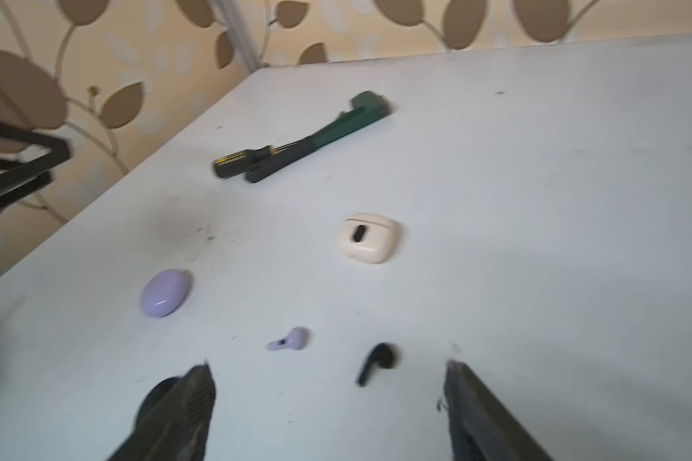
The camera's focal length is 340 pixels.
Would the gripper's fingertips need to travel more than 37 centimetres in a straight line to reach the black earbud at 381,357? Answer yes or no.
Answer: No
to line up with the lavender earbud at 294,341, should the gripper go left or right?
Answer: Left
